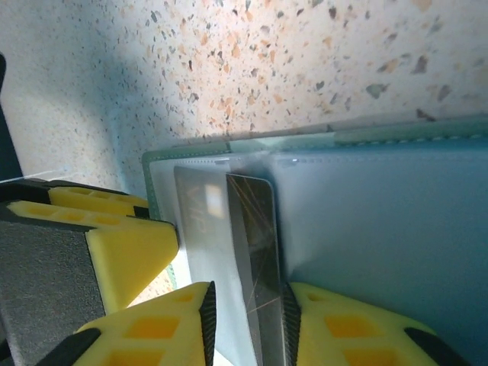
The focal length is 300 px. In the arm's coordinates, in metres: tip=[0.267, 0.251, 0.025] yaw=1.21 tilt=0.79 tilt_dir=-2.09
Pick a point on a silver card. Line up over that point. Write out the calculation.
Silver card: pixel (201, 220)
Going straight down, the gripper lands at: (272, 281)
Offset right in the image ≈ -0.041 m
Offset up in the image ≈ 0.008 m
Image right, in the arm's axes = (cos(yaw), sin(yaw)) = (cos(1.21), sin(1.21)) = (0.353, 0.936)
Image up, in the arm's axes = (-sin(yaw), cos(yaw)) = (-0.936, 0.353)
Move = offset right × image right + offset up × image up = -0.041 × (0.353, 0.936) + 0.008 × (-0.936, 0.353) = (-0.022, -0.036) m
Goal = tip + move = (0.267, 0.251) + (-0.022, -0.036) = (0.245, 0.215) m
Length of the move = √((-0.022)² + (-0.036)²) = 0.042 m
Lined up to begin with (within 0.02 m)? 0.042 ≥ 0.02, so no
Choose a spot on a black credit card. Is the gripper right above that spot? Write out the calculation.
Black credit card: pixel (255, 245)
Going straight down, the gripper lands at: (272, 281)
Offset right in the image ≈ -0.008 m
Offset up in the image ≈ 0.011 m
Image right, in the arm's axes = (cos(yaw), sin(yaw)) = (cos(1.21), sin(1.21)) = (0.353, 0.936)
Image up, in the arm's axes = (-sin(yaw), cos(yaw)) = (-0.936, 0.353)
Move = offset right × image right + offset up × image up = -0.008 × (0.353, 0.936) + 0.011 × (-0.936, 0.353) = (-0.013, -0.004) m
Goal = tip + move = (0.267, 0.251) + (-0.013, -0.004) = (0.254, 0.247) m
Length of the move = √((-0.013)² + (-0.004)²) = 0.014 m
Lined up (within 0.02 m)? 0.014 < 0.02, so yes
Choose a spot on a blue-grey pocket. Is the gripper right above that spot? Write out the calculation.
Blue-grey pocket: pixel (381, 220)
Going straight down, the gripper lands at: (272, 281)
Offset right in the image ≈ 0.031 m
Offset up in the image ≈ 0.033 m
Image right, in the arm's axes = (cos(yaw), sin(yaw)) = (cos(1.21), sin(1.21)) = (0.353, 0.936)
Image up, in the arm's axes = (-sin(yaw), cos(yaw)) = (-0.936, 0.353)
Move = offset right × image right + offset up × image up = 0.031 × (0.353, 0.936) + 0.033 × (-0.936, 0.353) = (-0.020, 0.041) m
Goal = tip + move = (0.267, 0.251) + (-0.020, 0.041) = (0.247, 0.292) m
Length of the move = √((-0.020)² + 0.041²) = 0.046 m
Lined up (within 0.02 m)? 0.046 ≥ 0.02, so no
